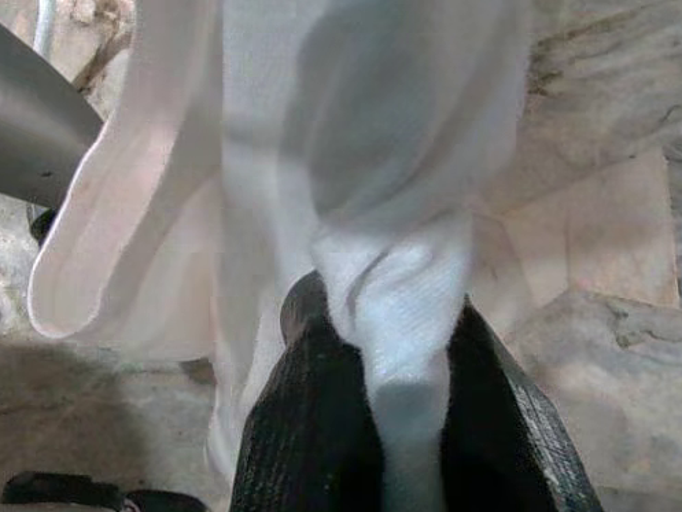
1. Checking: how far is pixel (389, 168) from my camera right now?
2.6 in
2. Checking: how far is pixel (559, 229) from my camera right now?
37.6 in
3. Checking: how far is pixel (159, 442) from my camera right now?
29.1 in
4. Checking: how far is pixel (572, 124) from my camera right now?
41.2 in
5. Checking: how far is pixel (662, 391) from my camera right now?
34.1 in
